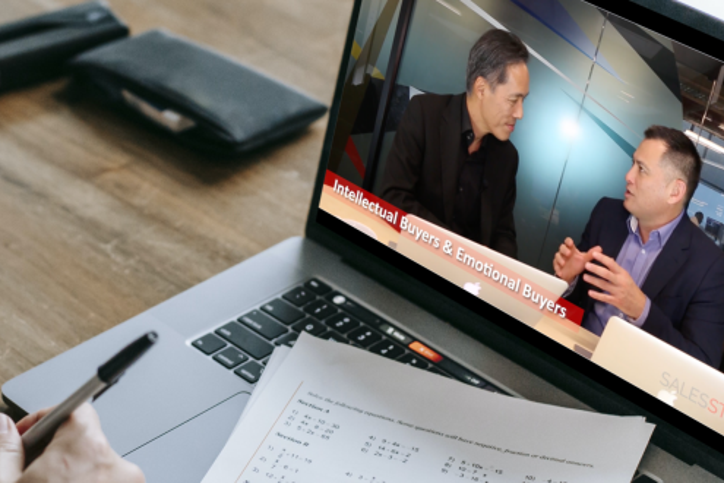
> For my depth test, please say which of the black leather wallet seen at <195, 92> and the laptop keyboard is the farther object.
the black leather wallet
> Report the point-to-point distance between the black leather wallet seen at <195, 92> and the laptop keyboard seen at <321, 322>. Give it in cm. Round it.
approximately 28 cm
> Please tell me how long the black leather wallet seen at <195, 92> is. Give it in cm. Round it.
approximately 19 cm
